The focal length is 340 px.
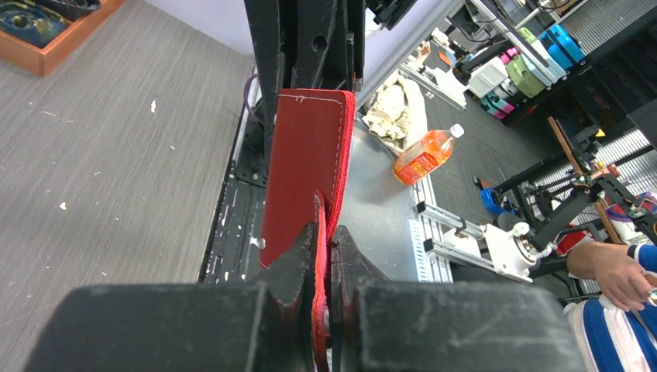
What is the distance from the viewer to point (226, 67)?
0.759 metres

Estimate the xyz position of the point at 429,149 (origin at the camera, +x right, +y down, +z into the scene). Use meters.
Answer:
(0.253, -0.095, 0.833)

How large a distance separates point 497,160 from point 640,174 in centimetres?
133.3

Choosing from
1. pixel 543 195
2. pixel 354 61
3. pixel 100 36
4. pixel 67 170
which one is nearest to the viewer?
pixel 354 61

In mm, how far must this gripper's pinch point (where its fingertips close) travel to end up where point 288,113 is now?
57

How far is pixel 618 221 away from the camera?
2239mm

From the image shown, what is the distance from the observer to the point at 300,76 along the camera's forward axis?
190 millimetres

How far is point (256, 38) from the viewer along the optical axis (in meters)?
0.189

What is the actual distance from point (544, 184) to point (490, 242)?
351.2 centimetres

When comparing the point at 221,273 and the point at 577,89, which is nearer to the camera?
the point at 221,273

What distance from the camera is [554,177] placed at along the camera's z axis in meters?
3.737

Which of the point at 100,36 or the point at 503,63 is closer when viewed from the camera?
the point at 100,36

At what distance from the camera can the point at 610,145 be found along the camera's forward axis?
3.704 meters

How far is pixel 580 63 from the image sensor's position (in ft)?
13.400

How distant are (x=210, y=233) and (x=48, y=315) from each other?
0.712 feet

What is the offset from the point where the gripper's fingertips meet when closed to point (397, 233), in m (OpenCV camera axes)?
(0.169, 0.091, 0.653)

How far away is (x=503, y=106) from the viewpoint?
4.594 metres

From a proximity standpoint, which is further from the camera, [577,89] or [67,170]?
[577,89]

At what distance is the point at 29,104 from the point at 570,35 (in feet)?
17.558

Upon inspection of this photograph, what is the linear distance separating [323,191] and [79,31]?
0.625 m

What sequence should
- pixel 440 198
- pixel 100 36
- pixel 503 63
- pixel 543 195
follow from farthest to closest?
pixel 503 63 → pixel 543 195 → pixel 440 198 → pixel 100 36

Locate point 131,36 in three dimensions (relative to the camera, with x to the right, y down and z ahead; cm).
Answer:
(-38.4, -29.7, 64.6)

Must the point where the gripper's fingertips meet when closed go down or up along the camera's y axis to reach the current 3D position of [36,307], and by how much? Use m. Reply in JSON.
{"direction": "down", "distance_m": 0.115}

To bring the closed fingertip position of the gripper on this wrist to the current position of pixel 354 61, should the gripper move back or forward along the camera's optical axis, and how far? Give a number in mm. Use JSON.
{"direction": "forward", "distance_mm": 79}

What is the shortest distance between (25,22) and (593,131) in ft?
12.236

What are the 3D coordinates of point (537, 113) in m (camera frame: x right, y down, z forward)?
(3.354, -1.197, 5.322)

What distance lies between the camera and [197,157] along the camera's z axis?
591 mm
